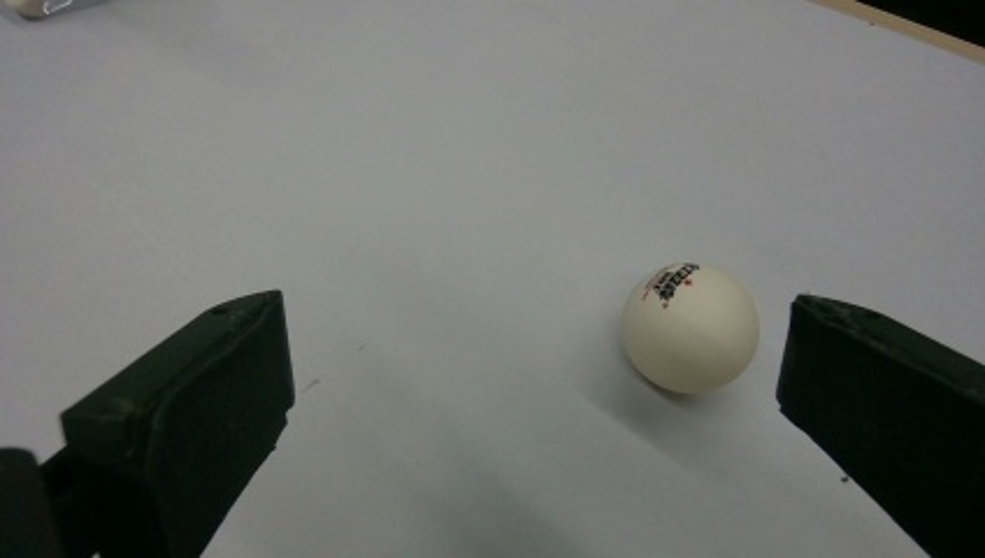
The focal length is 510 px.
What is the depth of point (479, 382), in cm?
16.4
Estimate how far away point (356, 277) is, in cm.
18.3
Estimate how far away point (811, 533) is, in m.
0.145
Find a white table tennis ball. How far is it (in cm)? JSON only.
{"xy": [688, 312], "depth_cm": 14.0}
